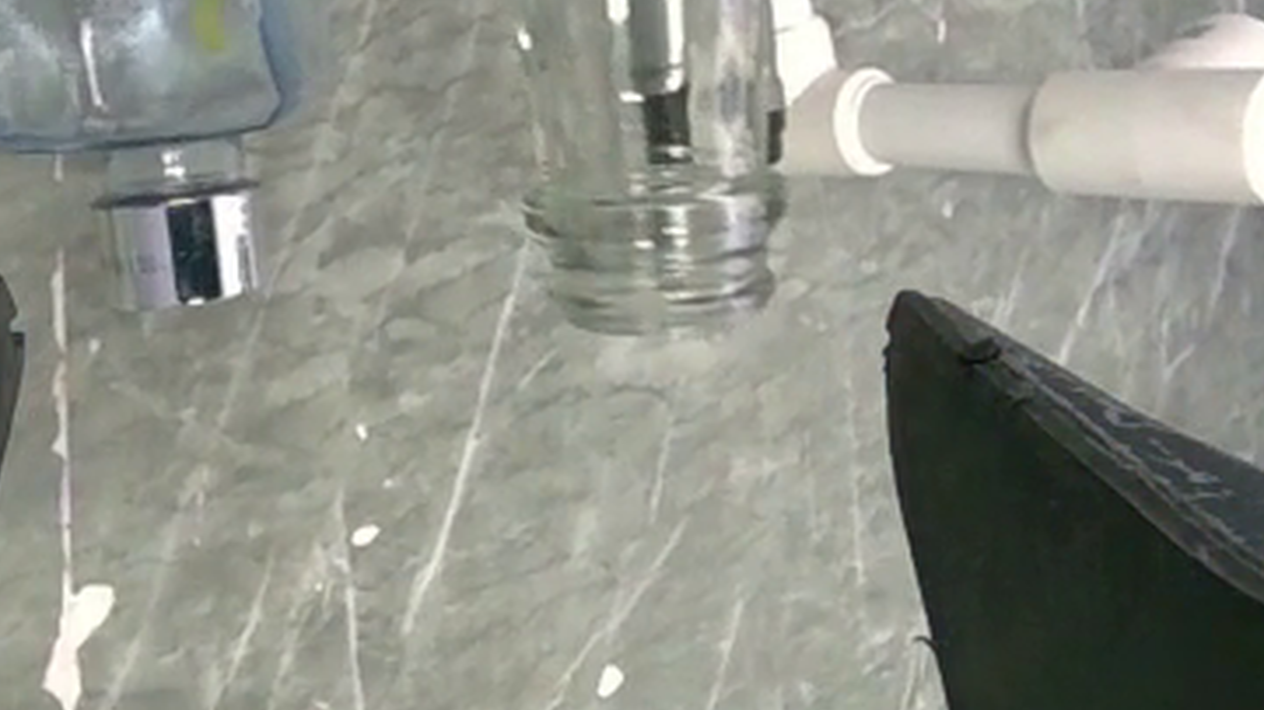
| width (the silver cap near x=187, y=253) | 2.8 centimetres. |
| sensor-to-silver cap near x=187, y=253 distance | 29.5 centimetres. |
